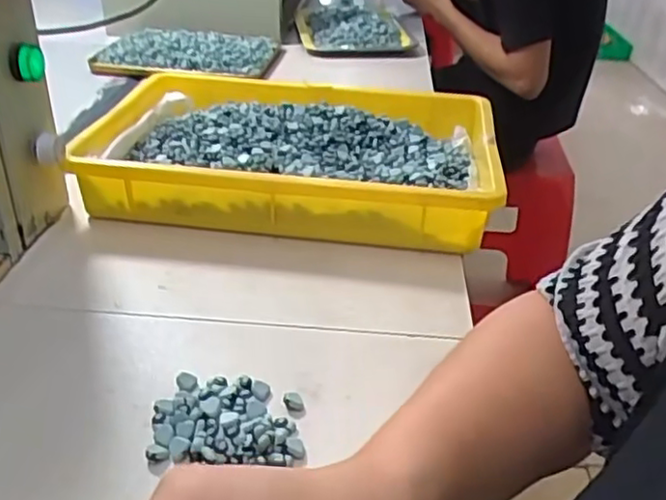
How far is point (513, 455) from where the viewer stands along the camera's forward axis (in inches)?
12.13

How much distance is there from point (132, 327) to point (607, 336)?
31.0 cm

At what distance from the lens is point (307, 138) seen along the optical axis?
677 millimetres

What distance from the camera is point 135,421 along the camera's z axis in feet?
1.299

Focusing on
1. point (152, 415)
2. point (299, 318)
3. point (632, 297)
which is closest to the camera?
point (632, 297)

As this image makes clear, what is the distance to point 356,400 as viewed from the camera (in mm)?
417

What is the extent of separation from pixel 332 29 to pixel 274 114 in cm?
50.0

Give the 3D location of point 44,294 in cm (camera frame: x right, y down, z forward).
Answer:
(-21.2, 3.3, 49.3)

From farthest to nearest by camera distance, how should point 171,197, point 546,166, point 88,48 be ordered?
point 546,166 > point 88,48 > point 171,197

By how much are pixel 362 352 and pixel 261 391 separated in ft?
0.261

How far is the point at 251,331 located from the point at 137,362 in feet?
0.260

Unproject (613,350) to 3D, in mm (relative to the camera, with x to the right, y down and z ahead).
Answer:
(130, 47, 311)

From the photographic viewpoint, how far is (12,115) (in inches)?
19.76

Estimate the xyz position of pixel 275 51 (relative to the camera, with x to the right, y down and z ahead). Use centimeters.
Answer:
(-9.1, -31.6, 106.6)

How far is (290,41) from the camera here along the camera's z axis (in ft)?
3.571

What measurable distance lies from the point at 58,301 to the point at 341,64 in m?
0.718

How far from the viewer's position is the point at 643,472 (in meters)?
0.228

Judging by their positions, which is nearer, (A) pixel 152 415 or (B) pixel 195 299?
(A) pixel 152 415

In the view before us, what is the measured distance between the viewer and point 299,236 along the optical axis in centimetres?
57.5

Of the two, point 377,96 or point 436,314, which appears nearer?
point 436,314

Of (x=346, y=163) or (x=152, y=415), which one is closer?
(x=152, y=415)

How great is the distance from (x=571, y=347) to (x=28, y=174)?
0.431 m

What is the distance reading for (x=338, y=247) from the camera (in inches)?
22.67
